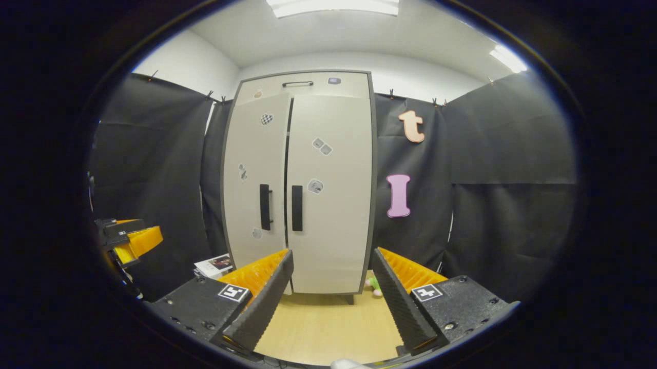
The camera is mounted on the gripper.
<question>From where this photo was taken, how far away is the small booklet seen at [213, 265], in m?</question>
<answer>From the viewpoint of this photo, the small booklet seen at [213, 265] is 0.594 meters away.</answer>
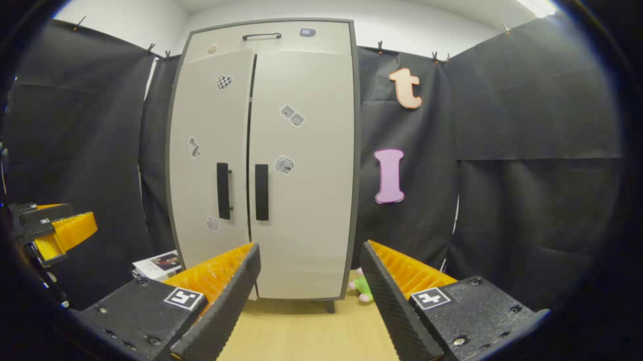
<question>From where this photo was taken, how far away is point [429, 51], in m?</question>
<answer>From the viewpoint of this photo, point [429, 51] is 1.064 meters away.</answer>
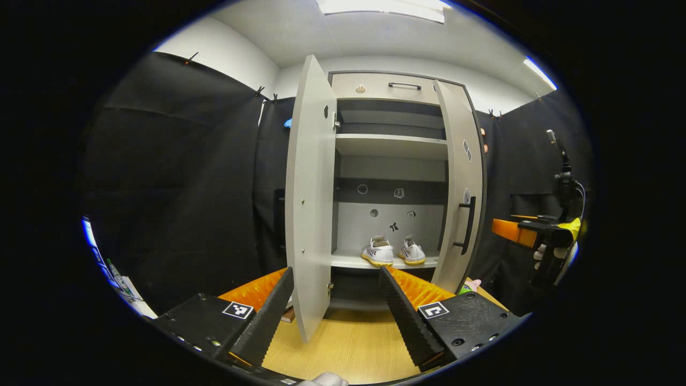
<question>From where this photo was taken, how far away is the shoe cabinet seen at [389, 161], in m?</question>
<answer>From the viewpoint of this photo, the shoe cabinet seen at [389, 161] is 0.717 meters away.</answer>
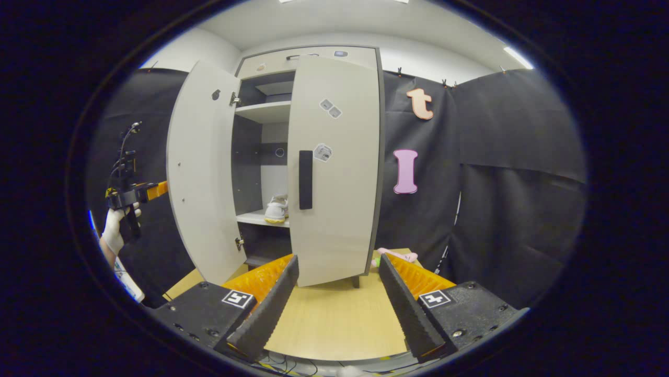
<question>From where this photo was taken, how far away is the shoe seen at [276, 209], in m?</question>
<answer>From the viewpoint of this photo, the shoe seen at [276, 209] is 0.533 meters away.</answer>
